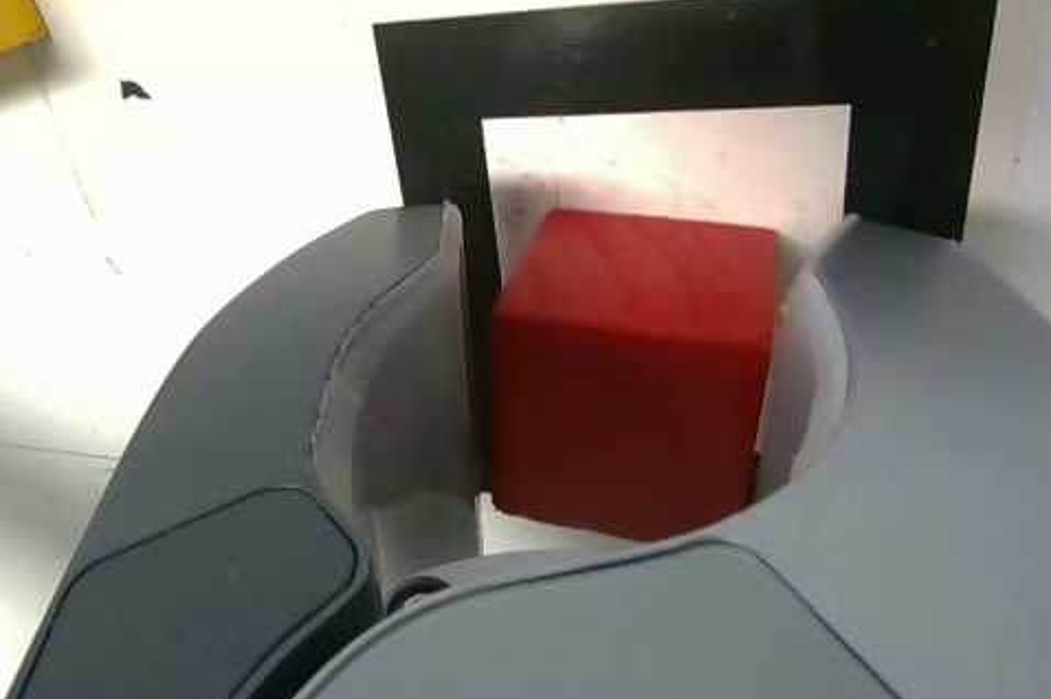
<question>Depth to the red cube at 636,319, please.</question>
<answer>About 12.4 centimeters.</answer>
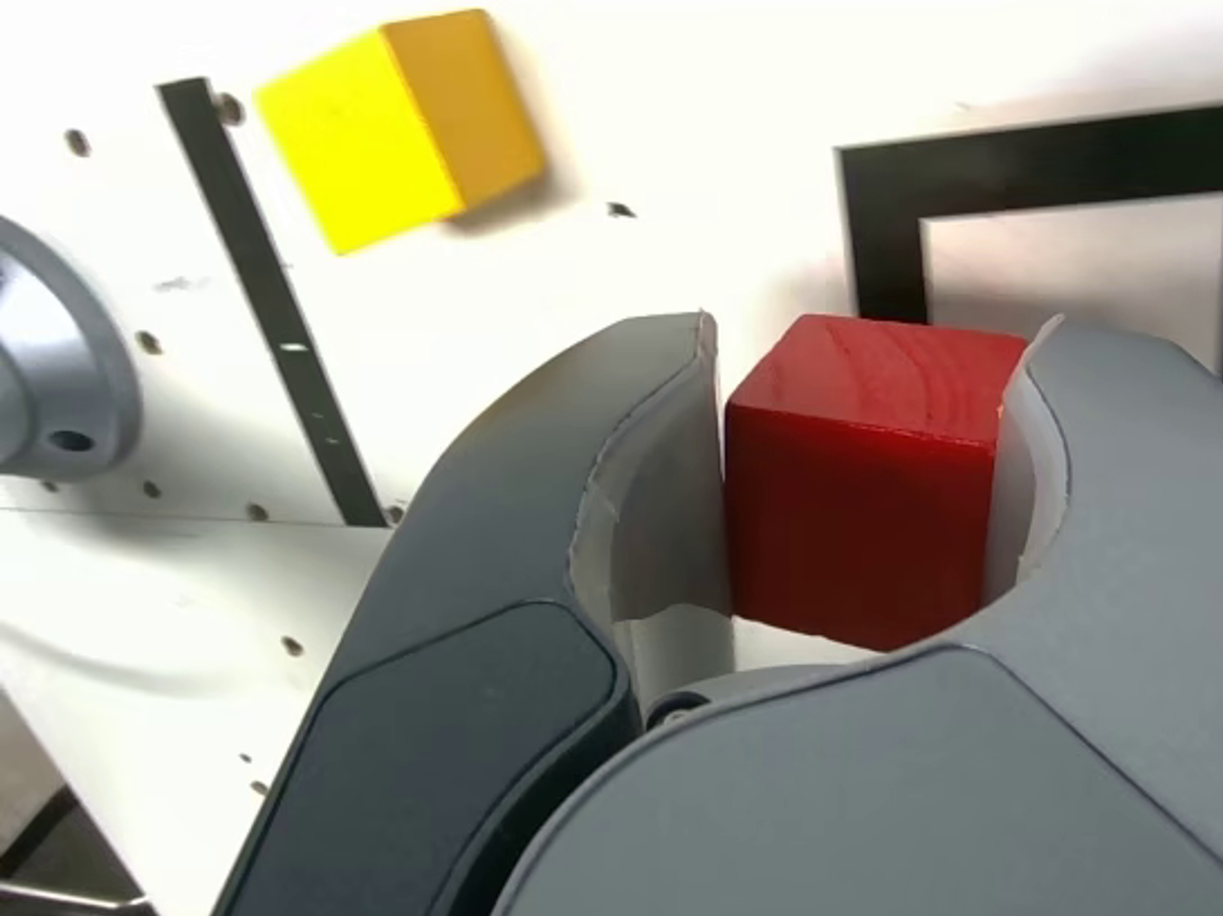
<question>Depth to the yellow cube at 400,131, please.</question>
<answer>About 18.3 centimeters.</answer>
